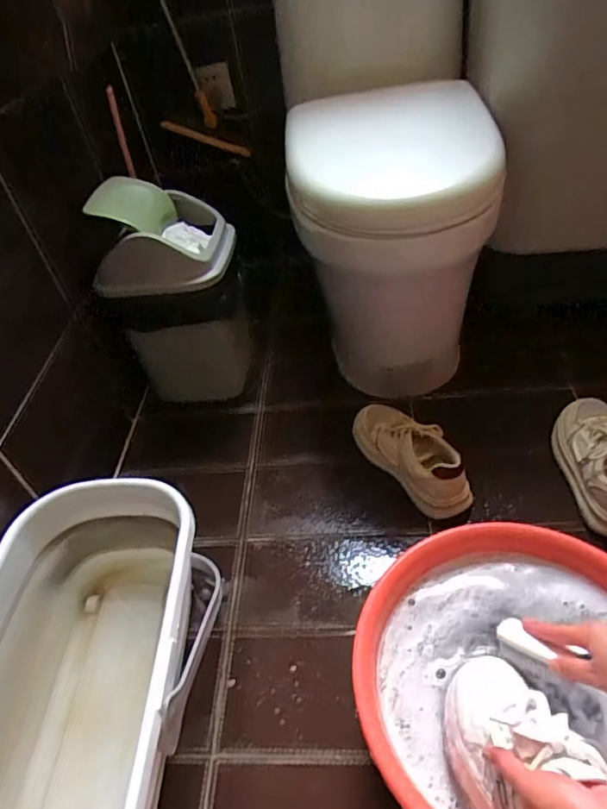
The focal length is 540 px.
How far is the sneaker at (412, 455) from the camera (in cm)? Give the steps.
Edges: (365, 406), (469, 508)
Actual size across the view ≈ 23.9 cm
Apparent size = √((469 − 365)² + (508 − 406)²) = 146 px
Distance from the camera = focal length × actual size / apparent size = 540 × 23.9 / 146 = 88.4 cm
